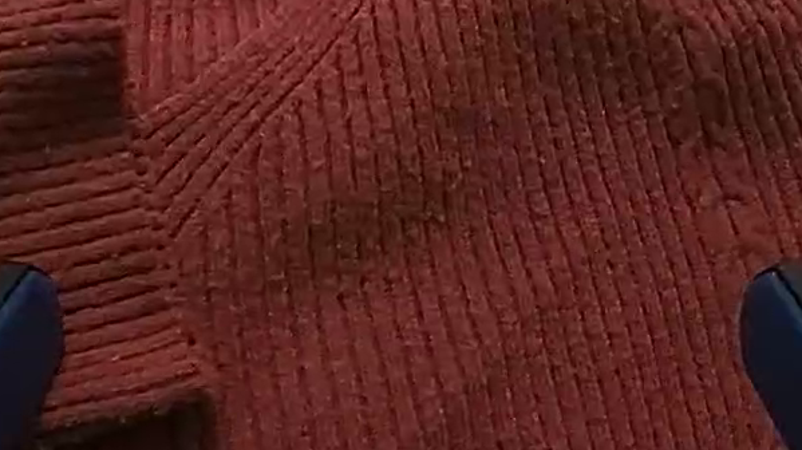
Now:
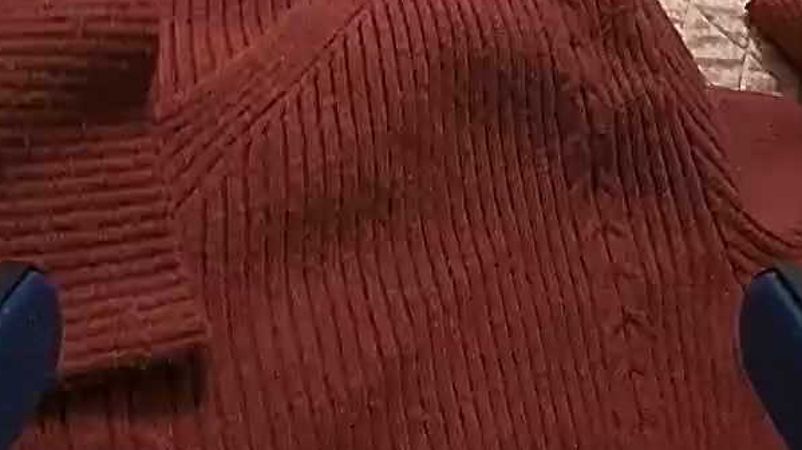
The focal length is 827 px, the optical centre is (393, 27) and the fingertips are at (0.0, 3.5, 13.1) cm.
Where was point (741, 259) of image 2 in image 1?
out of view
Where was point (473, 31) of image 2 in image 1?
out of view
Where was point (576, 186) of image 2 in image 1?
[684, 148]
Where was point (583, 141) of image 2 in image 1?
[686, 90]
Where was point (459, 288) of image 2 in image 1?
[542, 294]
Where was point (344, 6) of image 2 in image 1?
out of view
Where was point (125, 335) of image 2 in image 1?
[105, 387]
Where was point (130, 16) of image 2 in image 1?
[86, 13]
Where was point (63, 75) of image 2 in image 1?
[13, 93]
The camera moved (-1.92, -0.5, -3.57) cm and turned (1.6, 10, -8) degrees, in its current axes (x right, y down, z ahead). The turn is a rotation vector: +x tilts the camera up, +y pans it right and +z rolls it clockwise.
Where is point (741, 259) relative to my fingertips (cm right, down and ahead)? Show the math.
Match in image 1: out of view, so can't triangulate
Estimated depth: about 19.7 cm
Right of the camera: about 9.1 cm
Down from the camera: about 6.1 cm
From the fingertips = (right, down, depth) - fingertips = (9.1, 6.1, 19.7) - (0.0, 3.5, 13.1) = (9.1, 2.6, 6.6) cm
Between the fingers? no
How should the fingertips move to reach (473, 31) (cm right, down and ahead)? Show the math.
Match in image 1: out of view, so can't triangulate
Estimated depth: about 19.7 cm
Right of the camera = (x - centre x) * depth / focal length = (473 - 393) * 19.7 / 827 = 1.9 cm
Down from the camera = (y - centre y) * depth / focal length = (31 - 27) * 19.7 / 827 = 0.1 cm
From the fingertips = (right, down, depth) - fingertips = (1.9, 0.1, 19.7) - (0.0, 3.5, 13.1) = (1.9, -3.4, 6.6) cm
Between the fingers? no
